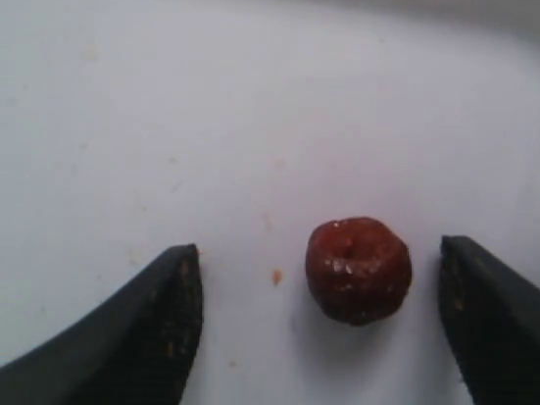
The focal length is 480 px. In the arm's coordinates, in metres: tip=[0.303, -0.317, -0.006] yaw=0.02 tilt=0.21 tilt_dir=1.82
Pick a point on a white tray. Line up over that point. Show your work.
White tray: at (225, 93)
Going straight down, the gripper lands at: (318, 276)
Offset right in the image ≈ -0.023 m
Offset up in the image ≈ 0.044 m
Image right, in the arm's axes = (cos(yaw), sin(yaw)) = (cos(0.02), sin(0.02)) = (1.000, 0.020)
Image up, in the arm's axes = (-sin(yaw), cos(yaw)) = (-0.020, 1.000)
Move = offset right × image right + offset up × image up = -0.023 × (1.000, 0.020) + 0.044 × (-0.020, 1.000) = (-0.024, 0.044) m
Goal = tip + move = (0.303, -0.317) + (-0.024, 0.044) = (0.279, -0.273) m
Length of the move = √((-0.024)² + 0.044²) = 0.050 m
Already lined up (within 0.02 m)? 0.050 ≥ 0.02, so no
